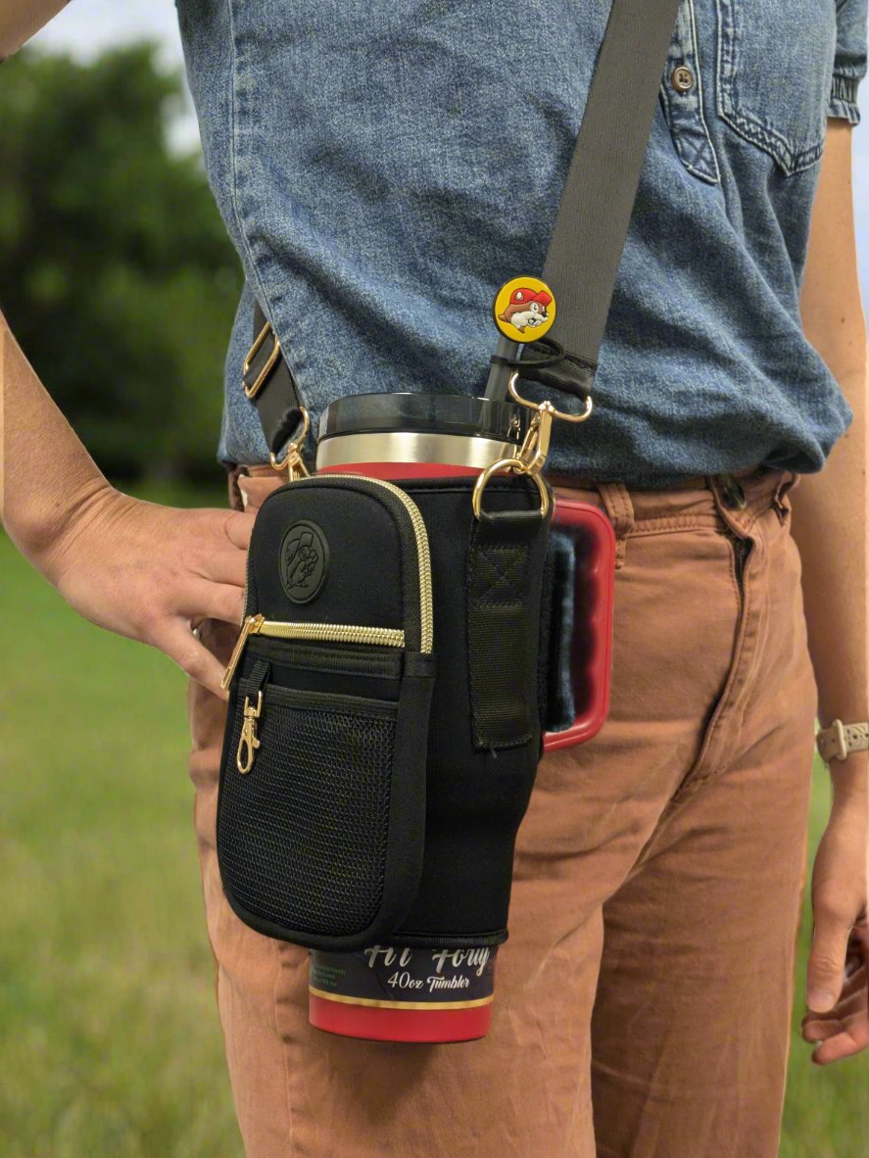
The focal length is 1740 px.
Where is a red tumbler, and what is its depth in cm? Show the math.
Pixel: (433, 454)
Edge pixels: (424, 1037), (480, 399)
Apparent size = sqrt((480 - 424)^2 + (1037 - 399)^2) = 640 px
Physical size: about 26.9 cm
Depth = focal length * physical size / apparent size = 1740 * 26.9 / 640 = 73.1 cm
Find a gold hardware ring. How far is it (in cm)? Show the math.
Pixel: (555, 411)
Edge pixels: (507, 387), (589, 417)
Apparent size = sqrt((589 - 507)^2 + (417 - 387)^2) = 87 px
Physical size: about 3.7 cm
Depth = focal length * physical size / apparent size = 1740 * 3.7 / 87 = 74.0 cm
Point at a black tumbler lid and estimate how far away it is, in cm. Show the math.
Pixel: (424, 414)
Edge pixels: (322, 414), (526, 419)
Apparent size = sqrt((526 - 322)^2 + (419 - 414)^2) = 204 px
Physical size: about 8.5 cm
Depth = focal length * physical size / apparent size = 1740 * 8.5 / 204 = 72.5 cm
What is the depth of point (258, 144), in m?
0.789
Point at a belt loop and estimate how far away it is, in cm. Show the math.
Pixel: (617, 515)
Edge pixels: (614, 483), (623, 565)
Apparent size = sqrt((623 - 614)^2 + (565 - 483)^2) = 82 px
Physical size: about 3.8 cm
Depth = focal length * physical size / apparent size = 1740 * 3.8 / 82 = 80.6 cm
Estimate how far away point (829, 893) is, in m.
0.999
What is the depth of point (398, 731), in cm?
69.0
